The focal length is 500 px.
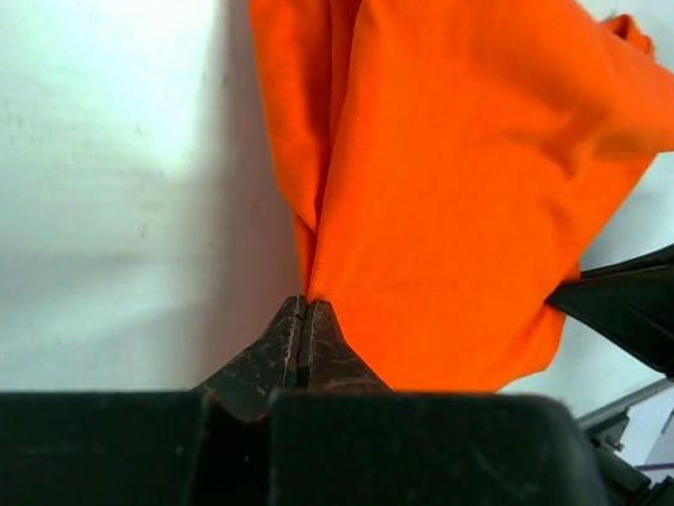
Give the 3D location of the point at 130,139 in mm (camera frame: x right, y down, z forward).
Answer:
(-62, -34, 147)

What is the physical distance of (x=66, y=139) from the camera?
0.14 m

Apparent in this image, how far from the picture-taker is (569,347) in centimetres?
40.8

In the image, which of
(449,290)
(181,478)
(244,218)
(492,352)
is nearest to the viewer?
(181,478)

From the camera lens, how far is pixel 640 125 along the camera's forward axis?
225 millimetres

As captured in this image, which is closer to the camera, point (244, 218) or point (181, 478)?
point (181, 478)

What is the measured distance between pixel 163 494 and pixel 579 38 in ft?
0.68

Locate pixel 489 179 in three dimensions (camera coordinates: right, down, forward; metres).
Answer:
(0.069, -0.033, 0.227)

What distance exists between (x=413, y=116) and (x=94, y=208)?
113 millimetres

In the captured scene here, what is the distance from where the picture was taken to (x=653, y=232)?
16.52 inches

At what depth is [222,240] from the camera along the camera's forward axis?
0.18m

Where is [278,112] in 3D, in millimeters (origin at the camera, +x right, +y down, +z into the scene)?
(-18, -43, 154)

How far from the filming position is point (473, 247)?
9.52 inches

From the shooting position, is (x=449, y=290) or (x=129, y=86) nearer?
(x=129, y=86)

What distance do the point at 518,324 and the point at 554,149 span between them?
10.7 cm

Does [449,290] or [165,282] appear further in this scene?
[449,290]

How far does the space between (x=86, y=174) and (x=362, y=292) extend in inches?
4.44

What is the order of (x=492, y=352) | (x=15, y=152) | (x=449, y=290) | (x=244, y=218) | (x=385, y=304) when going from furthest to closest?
(x=492, y=352), (x=449, y=290), (x=385, y=304), (x=244, y=218), (x=15, y=152)

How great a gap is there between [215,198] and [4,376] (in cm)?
8.6

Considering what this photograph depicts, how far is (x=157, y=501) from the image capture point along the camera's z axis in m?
0.03

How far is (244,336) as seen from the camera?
0.20 m

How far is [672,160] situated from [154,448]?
45.5cm

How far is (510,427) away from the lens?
0.03 meters
